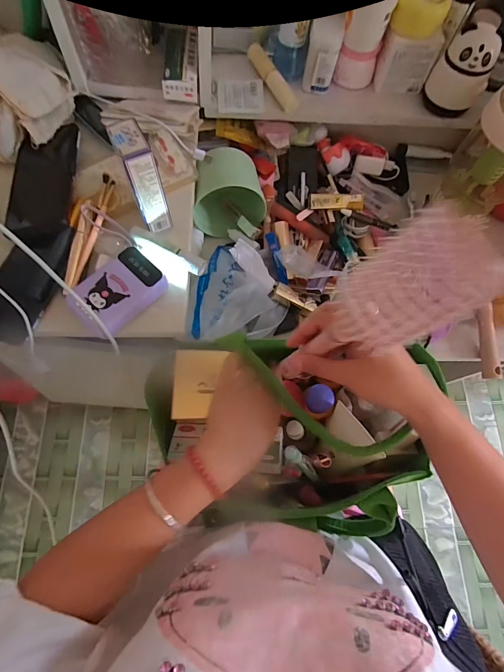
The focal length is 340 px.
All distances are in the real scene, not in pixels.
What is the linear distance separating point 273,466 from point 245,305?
19.6 centimetres

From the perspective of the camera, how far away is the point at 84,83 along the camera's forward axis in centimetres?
45.7

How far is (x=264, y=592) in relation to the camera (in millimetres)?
230

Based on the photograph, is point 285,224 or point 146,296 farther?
point 285,224

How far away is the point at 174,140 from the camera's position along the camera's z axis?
434 millimetres

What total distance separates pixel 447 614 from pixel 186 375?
16.30 inches

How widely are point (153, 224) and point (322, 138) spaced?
33.0cm

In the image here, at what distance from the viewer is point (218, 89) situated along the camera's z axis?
50.3 cm

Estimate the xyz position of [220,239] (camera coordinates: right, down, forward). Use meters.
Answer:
(-0.050, -0.152, 0.535)

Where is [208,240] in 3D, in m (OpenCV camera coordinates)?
(-0.067, -0.148, 0.532)

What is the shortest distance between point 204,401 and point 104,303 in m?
0.151

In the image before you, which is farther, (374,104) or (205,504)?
(374,104)

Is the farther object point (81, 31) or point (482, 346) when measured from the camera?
point (482, 346)

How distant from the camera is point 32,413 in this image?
1.045 meters

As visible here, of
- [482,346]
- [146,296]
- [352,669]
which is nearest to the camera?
[352,669]

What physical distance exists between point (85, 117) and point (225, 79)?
21.1 cm

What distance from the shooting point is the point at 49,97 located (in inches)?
16.46

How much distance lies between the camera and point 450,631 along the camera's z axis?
1.274 ft

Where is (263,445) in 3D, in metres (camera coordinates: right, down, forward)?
(0.011, 0.110, 0.342)

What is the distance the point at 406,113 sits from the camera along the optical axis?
53.4 centimetres

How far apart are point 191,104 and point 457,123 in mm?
397

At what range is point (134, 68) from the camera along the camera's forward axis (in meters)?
0.450

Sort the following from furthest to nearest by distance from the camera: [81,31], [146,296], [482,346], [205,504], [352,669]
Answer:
[482,346]
[81,31]
[146,296]
[205,504]
[352,669]
